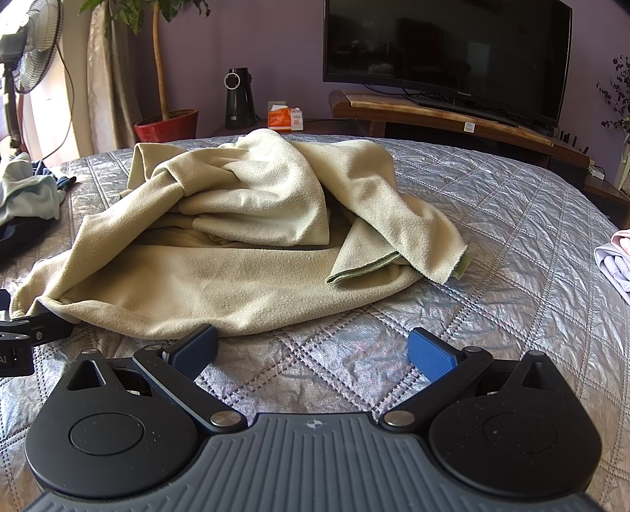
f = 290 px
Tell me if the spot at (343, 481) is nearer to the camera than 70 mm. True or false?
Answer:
True
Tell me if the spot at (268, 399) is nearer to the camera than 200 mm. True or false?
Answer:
True
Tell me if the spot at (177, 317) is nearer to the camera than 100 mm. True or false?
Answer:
False
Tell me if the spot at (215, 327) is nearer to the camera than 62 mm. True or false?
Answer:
False
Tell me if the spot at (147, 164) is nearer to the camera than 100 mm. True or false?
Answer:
False
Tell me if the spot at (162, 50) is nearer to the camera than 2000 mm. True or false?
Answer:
True
